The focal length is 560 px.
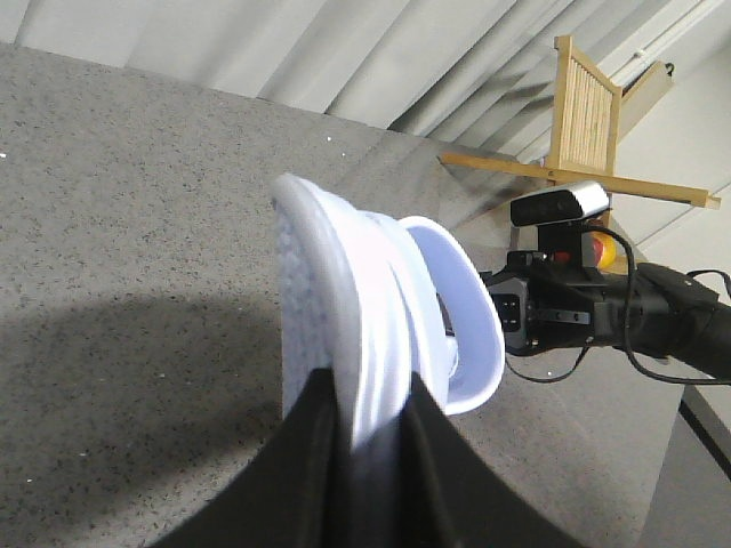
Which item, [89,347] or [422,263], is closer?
[422,263]

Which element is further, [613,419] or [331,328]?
[613,419]

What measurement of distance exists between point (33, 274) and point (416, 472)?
31.8cm

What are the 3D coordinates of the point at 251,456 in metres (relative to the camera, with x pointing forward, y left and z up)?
(0.359, 0.073, -0.130)

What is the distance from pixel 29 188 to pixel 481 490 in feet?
1.234

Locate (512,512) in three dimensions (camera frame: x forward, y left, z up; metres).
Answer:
(0.069, -0.018, -0.032)

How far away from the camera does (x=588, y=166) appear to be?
3.576 ft

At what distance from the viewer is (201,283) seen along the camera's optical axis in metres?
0.418

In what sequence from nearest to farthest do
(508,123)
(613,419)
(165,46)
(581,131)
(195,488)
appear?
(195,488) → (165,46) → (613,419) → (581,131) → (508,123)

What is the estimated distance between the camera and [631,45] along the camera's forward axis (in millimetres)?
1201

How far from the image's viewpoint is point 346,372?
9.9 centimetres

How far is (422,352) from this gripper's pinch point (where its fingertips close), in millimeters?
23

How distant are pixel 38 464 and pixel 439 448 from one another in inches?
10.39

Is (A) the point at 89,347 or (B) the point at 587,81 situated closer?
(A) the point at 89,347

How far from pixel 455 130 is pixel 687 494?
0.723m

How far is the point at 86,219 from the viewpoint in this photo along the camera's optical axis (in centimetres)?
37.9

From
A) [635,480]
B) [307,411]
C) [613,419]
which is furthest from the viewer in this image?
[613,419]

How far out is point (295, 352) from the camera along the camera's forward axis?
13.4 cm

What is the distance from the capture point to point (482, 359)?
0.204 meters

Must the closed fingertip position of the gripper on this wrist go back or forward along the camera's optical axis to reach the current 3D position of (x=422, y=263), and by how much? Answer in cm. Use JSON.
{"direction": "forward", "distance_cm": 3.8}

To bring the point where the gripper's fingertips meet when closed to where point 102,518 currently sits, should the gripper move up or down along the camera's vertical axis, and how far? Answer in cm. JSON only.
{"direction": "down", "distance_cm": 9.8}

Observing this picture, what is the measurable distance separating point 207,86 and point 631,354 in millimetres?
475

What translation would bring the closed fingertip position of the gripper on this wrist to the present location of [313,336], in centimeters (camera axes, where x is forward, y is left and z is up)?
(0.6, 1.1, 1.5)

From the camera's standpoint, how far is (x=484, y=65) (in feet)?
3.038

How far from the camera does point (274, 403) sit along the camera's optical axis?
398mm

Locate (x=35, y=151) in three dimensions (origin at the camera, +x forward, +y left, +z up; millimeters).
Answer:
(384, 223, 68)

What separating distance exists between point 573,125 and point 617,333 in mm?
654
